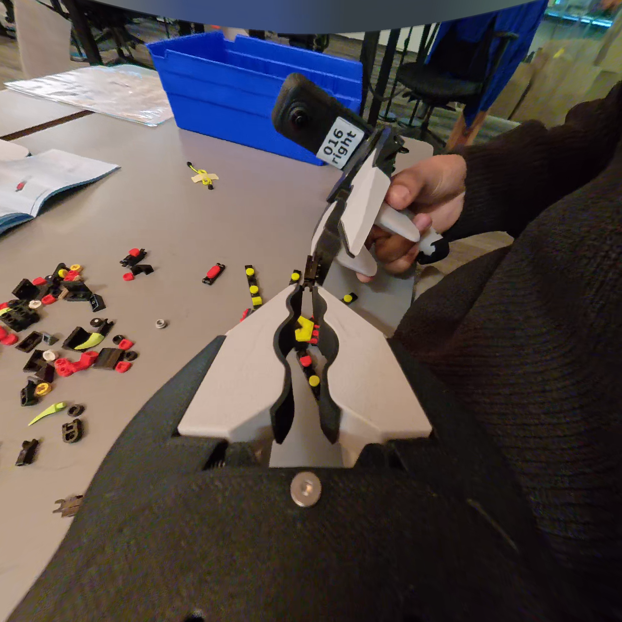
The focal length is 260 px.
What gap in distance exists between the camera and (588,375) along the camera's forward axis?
4.71 inches

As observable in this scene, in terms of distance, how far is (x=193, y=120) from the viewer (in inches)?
17.17

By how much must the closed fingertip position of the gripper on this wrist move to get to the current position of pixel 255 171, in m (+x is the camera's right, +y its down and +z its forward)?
(-0.085, -0.197, 0.245)

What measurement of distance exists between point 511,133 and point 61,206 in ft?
1.563

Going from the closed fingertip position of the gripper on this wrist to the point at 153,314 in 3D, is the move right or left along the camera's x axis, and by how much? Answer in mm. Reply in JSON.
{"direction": "left", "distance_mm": 137}

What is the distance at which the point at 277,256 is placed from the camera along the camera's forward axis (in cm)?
29.0

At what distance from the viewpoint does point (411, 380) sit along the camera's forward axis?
78 millimetres

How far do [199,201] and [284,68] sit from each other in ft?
1.243

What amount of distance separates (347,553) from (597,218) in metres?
0.198

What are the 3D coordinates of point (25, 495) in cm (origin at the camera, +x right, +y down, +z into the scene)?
(-16.1, 10.4, 14.7)

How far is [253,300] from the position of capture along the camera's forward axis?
236 millimetres

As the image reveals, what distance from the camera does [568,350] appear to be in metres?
0.130

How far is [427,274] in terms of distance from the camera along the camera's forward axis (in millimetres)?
311

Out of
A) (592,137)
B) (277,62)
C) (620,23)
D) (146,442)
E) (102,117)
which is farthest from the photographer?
(620,23)

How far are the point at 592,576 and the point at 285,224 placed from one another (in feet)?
1.111

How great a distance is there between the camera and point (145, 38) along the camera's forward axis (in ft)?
11.078

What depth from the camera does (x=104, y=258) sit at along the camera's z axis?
0.851ft

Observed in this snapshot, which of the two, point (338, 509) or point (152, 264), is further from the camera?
point (152, 264)

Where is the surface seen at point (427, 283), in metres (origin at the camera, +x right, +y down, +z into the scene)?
(0.133, -0.031, 0.299)

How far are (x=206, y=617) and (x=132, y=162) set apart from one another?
1.588 feet

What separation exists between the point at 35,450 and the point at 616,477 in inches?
11.60

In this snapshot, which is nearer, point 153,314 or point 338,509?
point 338,509

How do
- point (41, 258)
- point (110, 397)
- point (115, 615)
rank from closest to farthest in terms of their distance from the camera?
point (115, 615) < point (110, 397) < point (41, 258)

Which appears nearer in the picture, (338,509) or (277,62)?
(338,509)

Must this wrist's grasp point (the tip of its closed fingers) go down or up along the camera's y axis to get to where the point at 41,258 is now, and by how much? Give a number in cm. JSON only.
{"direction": "up", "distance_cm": 3.6}

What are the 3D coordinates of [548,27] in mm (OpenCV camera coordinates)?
(2913, -3473, 3200)

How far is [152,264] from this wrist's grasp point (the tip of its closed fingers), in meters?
0.196
